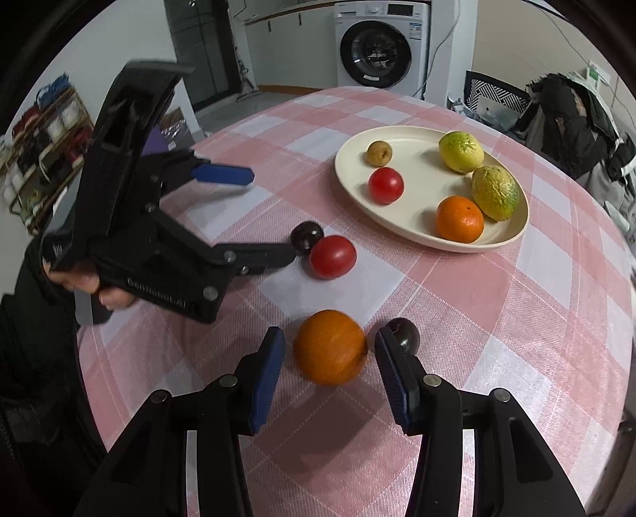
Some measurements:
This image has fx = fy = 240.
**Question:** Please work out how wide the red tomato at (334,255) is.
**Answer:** 3.0 cm

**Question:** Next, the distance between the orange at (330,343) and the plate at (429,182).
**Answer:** Just about 19.7 cm.

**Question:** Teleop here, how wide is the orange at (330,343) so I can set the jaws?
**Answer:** Somewhere near 3.7 cm.

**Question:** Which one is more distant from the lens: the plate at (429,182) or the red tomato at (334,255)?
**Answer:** The plate, it's more distant.

